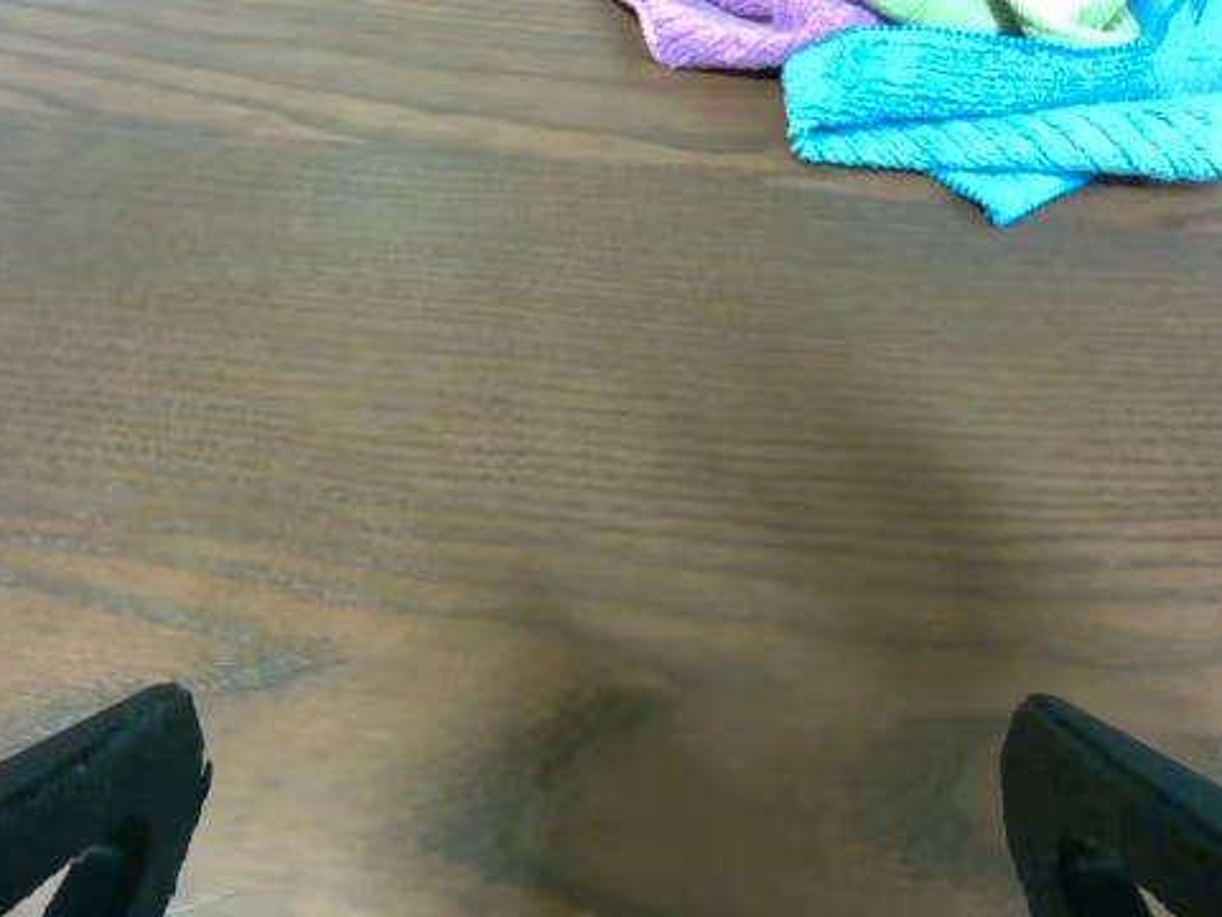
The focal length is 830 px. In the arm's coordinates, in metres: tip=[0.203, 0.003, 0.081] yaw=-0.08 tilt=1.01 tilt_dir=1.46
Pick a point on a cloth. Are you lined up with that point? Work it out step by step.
Cloth: pixel (1017, 115)
Where the gripper would land, going straight down: (570, 865)
Gap right in the image: about 0.146 m
Gap up in the image: about 0.229 m
Image right, in the arm's axes = (cos(yaw), sin(yaw)) = (cos(-0.08), sin(-0.08)) = (0.997, -0.080)
Image up, in the arm's axes = (-sin(yaw), cos(yaw)) = (0.080, 0.997)
Move = gap right * image right + gap up * image up = 0.146 * (0.997, -0.080) + 0.229 * (0.080, 0.997) = (0.164, 0.217) m
Goal = tip + move = (0.203, 0.003) + (0.164, 0.217) = (0.367, 0.220) m
Length of the move = sqrt(0.164^2 + 0.217^2) = 0.272 m
Lined up (within 0.02 m)? 0.272 >= 0.02, so no
